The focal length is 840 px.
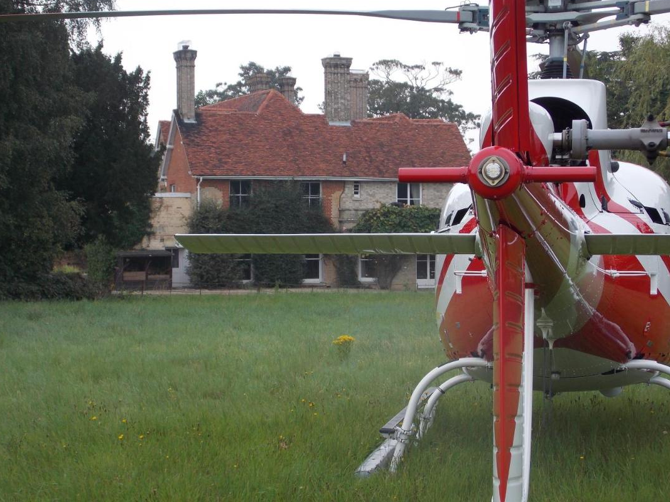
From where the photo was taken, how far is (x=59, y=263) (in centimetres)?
3893

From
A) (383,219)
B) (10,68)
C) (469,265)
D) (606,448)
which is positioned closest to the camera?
(469,265)

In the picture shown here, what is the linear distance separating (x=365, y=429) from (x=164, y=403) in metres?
2.59

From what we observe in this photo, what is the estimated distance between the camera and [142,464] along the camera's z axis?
6423mm

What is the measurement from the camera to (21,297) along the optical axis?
2608cm

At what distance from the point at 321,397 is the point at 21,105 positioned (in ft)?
60.8

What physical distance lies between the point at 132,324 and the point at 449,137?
87.3 ft

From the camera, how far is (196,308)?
2196 centimetres

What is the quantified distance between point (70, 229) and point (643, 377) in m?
23.5

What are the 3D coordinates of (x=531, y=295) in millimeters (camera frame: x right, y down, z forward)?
(927, 209, 3934)

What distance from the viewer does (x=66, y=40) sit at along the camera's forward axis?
26.1 m

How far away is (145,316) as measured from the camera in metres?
19.8

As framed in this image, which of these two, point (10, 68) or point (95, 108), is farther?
point (95, 108)

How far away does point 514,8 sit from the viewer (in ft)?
9.61

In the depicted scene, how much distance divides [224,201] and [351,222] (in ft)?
19.2

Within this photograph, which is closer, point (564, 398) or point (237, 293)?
point (564, 398)

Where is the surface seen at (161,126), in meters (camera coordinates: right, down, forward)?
(-9.51, -6.82, 45.73)

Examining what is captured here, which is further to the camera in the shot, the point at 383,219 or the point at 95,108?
the point at 383,219

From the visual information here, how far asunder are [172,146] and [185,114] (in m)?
2.80

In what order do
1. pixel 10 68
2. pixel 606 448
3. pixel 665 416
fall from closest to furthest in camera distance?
pixel 606 448 → pixel 665 416 → pixel 10 68

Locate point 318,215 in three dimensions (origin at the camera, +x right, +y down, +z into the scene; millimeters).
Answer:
(-761, -1596, 37559)

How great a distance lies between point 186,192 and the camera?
37.8m

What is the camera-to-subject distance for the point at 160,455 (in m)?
6.68
